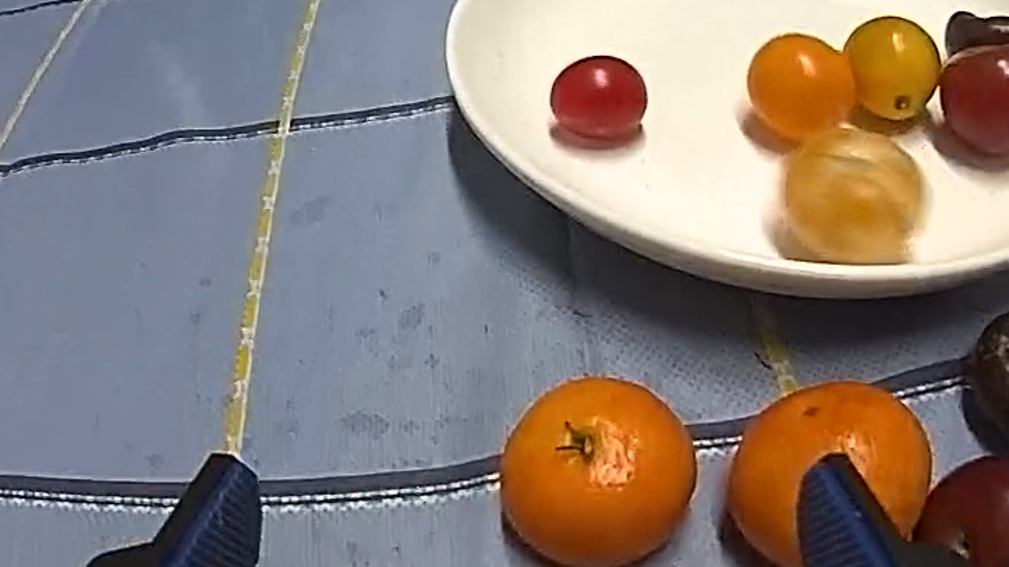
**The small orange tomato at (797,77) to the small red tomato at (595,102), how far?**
6.8 cm.

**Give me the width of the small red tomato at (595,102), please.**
3.2 cm.

